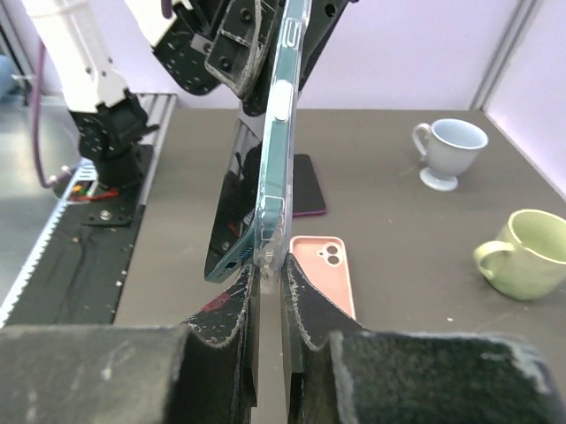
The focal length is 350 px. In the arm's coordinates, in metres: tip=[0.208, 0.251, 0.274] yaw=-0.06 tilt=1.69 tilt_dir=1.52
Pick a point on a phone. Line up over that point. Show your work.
Phone: at (274, 207)
Going straight down, the gripper lands at: (274, 261)
Offset right in the image ≈ -0.002 m
Offset up in the image ≈ -0.009 m (measured parallel to the ground, though from here the point appears above the landing spot)
Image right, in the arm's axes = (cos(yaw), sin(yaw)) = (cos(-0.06), sin(-0.06)) = (0.998, -0.060)
Image up, in the arm's axes = (-sin(yaw), cos(yaw)) = (0.060, 0.998)
Move = offset right * image right + offset up * image up = -0.002 * (0.998, -0.060) + (-0.009) * (0.060, 0.998) = (-0.003, -0.009) m
New position = tip + move = (0.208, 0.251) + (-0.003, -0.009) = (0.205, 0.242) m
Distance to move = sqrt((-0.003)^2 + (-0.009)^2) = 0.009 m
Lined up to begin with (within 0.02 m)? 0.009 < 0.02, so yes
